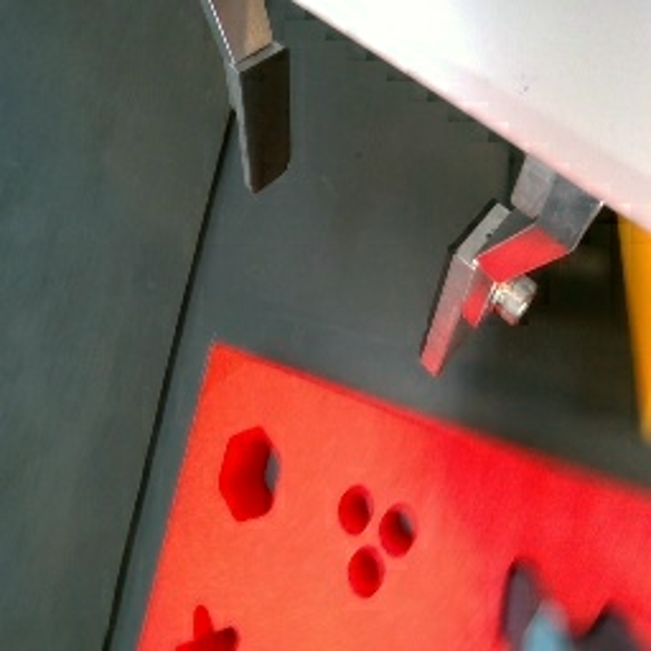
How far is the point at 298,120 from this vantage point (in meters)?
0.29

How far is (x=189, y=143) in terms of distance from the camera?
0.963 ft

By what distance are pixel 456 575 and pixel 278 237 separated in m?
0.19

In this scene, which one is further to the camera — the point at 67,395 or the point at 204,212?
the point at 204,212

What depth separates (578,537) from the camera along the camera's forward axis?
150 millimetres

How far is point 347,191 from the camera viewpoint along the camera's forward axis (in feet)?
0.88

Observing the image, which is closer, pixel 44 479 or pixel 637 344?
pixel 637 344

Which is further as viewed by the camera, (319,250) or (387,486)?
(319,250)

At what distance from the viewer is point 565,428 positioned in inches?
7.88

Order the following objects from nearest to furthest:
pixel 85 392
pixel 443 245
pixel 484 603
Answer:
pixel 484 603 → pixel 443 245 → pixel 85 392

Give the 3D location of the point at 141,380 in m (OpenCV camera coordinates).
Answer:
(-0.124, 0.027, 0.279)

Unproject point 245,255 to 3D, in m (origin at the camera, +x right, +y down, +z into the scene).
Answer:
(-0.052, -0.039, 0.288)

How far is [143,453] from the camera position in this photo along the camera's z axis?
0.916 feet

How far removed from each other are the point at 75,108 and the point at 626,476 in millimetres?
355

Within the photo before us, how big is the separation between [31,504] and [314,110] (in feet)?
0.89

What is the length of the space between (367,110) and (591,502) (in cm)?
21.5

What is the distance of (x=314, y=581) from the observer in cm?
18.3

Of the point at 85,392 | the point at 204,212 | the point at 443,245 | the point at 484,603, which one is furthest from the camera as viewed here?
the point at 204,212

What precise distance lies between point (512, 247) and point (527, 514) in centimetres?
9.8

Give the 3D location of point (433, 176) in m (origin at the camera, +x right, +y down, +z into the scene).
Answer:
(0.072, -0.071, 0.248)

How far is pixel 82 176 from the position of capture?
26.2 centimetres

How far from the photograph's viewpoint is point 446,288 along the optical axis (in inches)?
4.47

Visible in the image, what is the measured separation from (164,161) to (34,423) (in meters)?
0.16
